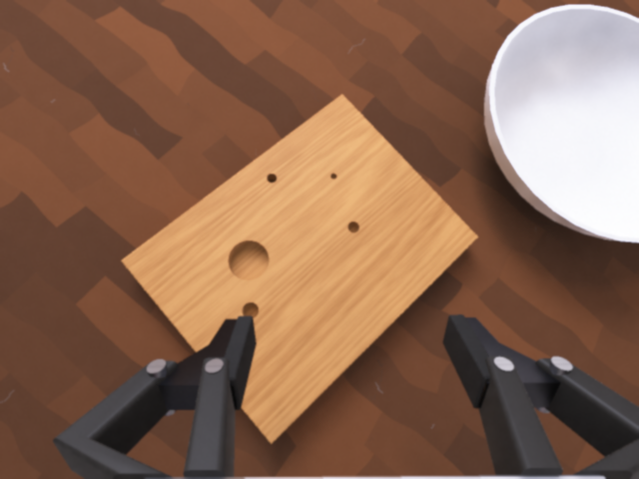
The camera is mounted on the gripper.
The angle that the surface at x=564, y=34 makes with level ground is 58 degrees.
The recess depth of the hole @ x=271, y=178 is 1.0 cm.
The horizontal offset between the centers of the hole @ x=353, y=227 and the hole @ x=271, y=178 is 6.2 cm.
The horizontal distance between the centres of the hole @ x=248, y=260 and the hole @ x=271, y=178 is 5.5 cm.
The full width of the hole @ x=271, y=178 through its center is 0.7 cm.
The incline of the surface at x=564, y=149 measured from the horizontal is 0 degrees.
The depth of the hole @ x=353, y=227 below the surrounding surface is 0.6 cm.
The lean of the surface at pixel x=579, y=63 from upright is 53 degrees.
